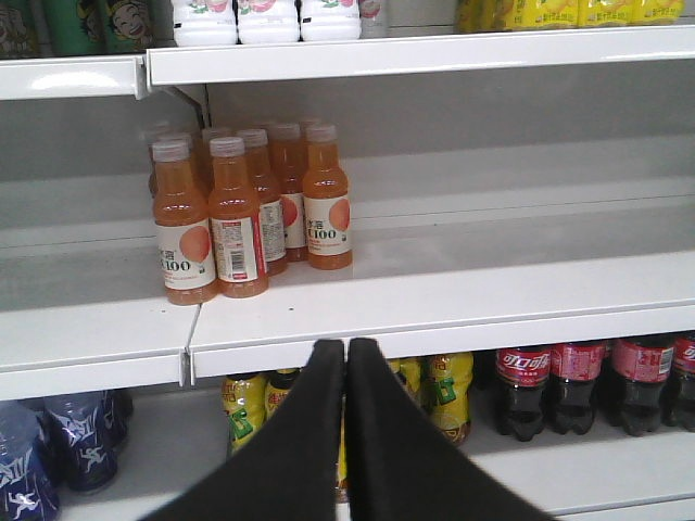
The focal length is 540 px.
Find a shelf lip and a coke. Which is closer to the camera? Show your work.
Shelf lip: pixel (305, 60), depth ≈ 47.8 cm
Coke: pixel (522, 366), depth ≈ 79.3 cm
Depths: 47.8 < 79.3
Closer: shelf lip
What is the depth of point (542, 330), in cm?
61.2
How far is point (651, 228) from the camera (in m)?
0.857
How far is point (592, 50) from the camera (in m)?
0.506
